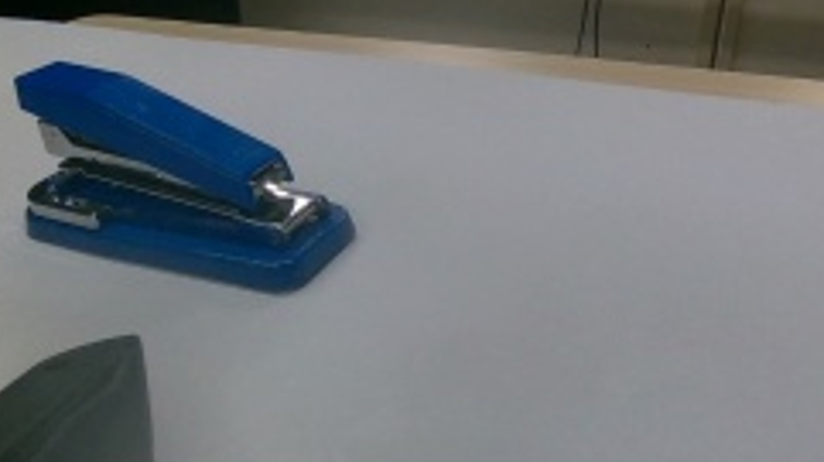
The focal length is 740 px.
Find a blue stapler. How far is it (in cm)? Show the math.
Location: (169, 193)
Edge pixels: (161, 264), (195, 110)
Apparent size = √((195 − 161)² + (264 − 110)²) = 158 px
True size ≈ 5.6 cm
Depth = focal length × true size ÷ apparent size = 740 × 5.6 ÷ 158 = 26.2 cm
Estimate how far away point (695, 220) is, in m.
0.28
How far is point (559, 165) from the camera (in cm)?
31.9
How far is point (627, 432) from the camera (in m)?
0.19
